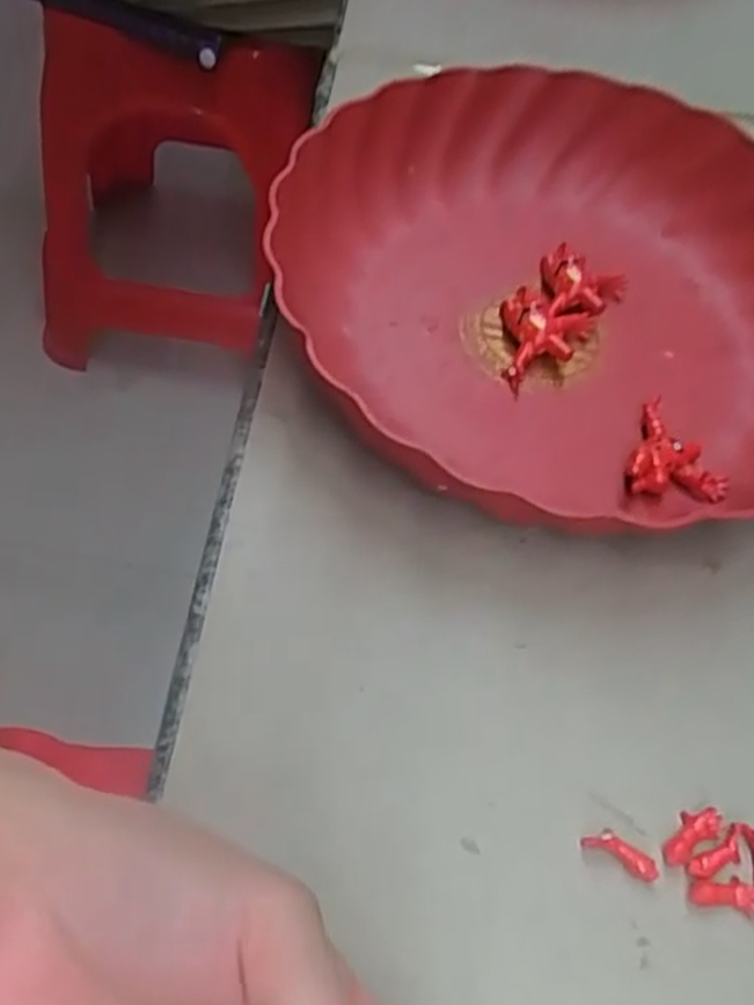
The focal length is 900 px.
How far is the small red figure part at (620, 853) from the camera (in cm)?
28.1
